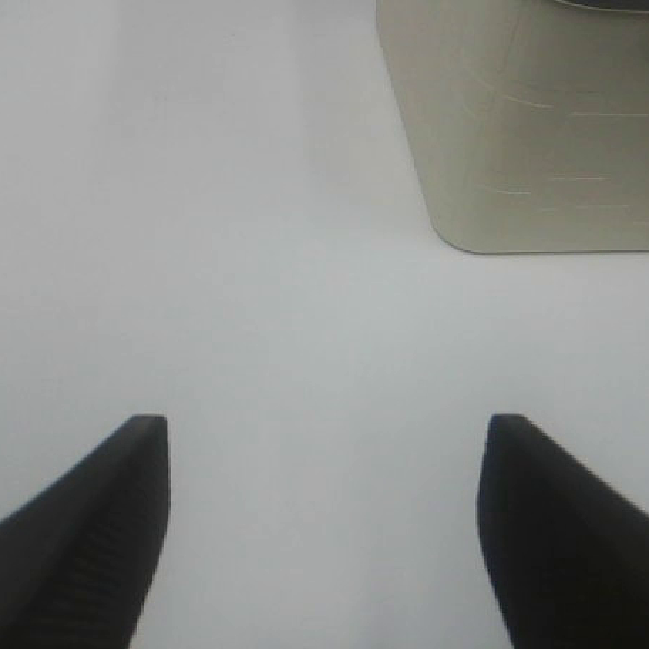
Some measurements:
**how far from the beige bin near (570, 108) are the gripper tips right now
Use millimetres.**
315 mm.

